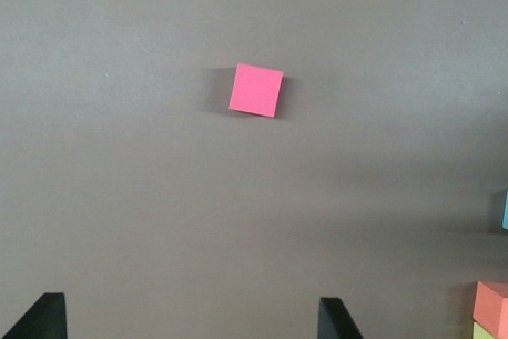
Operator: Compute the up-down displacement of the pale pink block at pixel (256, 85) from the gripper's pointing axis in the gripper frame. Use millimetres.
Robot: 120mm up
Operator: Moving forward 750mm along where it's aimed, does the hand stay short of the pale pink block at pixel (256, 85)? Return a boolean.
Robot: false
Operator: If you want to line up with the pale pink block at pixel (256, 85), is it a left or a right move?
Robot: right
